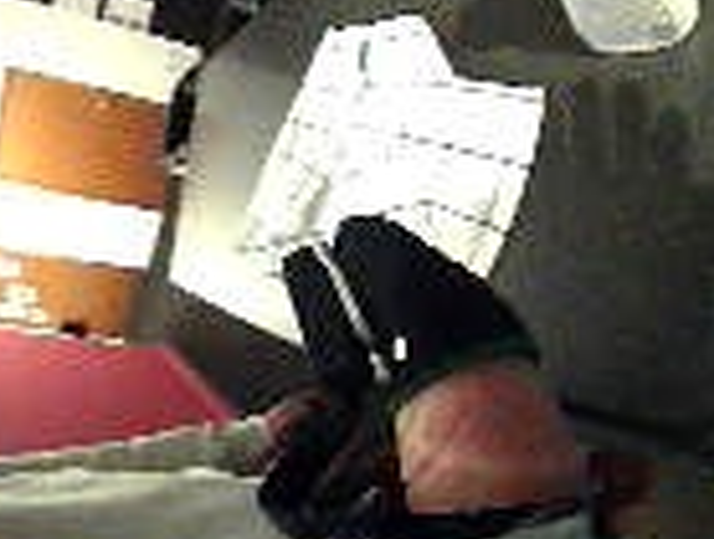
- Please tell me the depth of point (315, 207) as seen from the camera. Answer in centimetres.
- 53.3 cm or so.
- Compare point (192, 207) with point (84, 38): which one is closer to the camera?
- Point (192, 207) is closer.
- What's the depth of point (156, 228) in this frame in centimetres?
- The camera is 412.7 cm from point (156, 228).
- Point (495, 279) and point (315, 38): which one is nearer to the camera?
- The nearer one is point (495, 279).
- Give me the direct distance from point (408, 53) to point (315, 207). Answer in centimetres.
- Just about 23.1 cm.
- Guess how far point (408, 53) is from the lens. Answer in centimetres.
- The depth is 41.1 cm.
